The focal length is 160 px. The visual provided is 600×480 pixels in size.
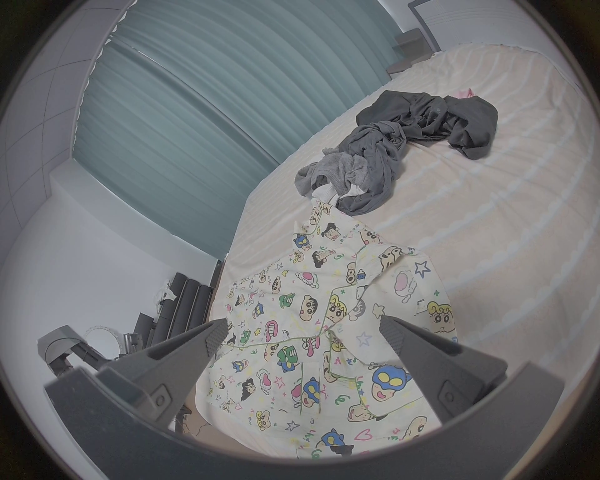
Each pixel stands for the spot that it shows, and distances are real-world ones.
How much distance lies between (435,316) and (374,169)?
0.948 feet

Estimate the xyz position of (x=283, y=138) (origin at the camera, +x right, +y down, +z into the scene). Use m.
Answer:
(-0.136, -0.878, 1.260)

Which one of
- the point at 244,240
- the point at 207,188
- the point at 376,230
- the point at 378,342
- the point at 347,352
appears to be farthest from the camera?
the point at 207,188

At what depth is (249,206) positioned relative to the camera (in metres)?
1.124

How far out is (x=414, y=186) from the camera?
283mm

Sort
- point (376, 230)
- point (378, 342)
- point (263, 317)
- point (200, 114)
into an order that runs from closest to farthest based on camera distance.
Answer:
point (378, 342), point (376, 230), point (263, 317), point (200, 114)

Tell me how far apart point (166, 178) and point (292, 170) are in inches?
58.38

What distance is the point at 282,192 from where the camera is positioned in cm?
80.6

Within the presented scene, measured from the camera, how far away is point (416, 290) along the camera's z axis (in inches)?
7.66

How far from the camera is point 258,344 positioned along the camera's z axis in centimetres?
34.6

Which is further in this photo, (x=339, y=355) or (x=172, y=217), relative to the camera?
(x=172, y=217)

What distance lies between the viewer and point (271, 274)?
0.468 meters

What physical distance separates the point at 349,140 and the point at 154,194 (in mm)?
2143

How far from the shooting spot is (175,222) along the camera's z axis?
1.772 metres

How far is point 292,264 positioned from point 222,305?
1.311 ft

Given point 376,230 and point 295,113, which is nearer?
point 376,230

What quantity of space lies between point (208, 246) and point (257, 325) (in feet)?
6.994

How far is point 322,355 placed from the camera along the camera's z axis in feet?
0.763

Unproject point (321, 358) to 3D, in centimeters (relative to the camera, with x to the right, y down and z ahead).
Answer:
(3.5, 19.5, 23.0)

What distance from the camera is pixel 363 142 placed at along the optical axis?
0.319 metres

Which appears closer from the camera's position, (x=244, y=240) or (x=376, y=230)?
(x=376, y=230)

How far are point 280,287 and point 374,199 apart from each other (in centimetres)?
30.7

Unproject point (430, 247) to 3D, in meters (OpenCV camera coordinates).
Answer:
(0.205, 0.011, 0.211)
